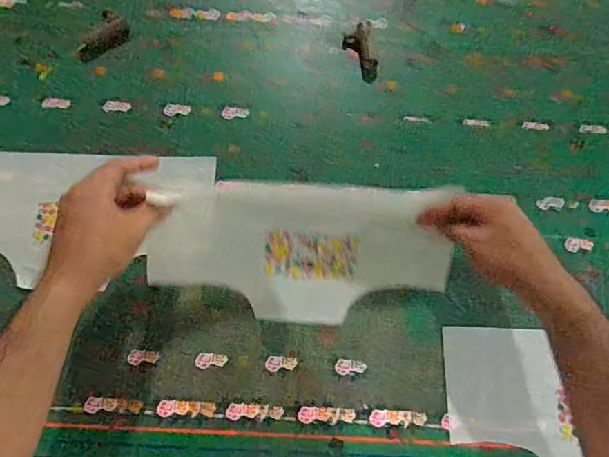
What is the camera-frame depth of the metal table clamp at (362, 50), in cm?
60.4
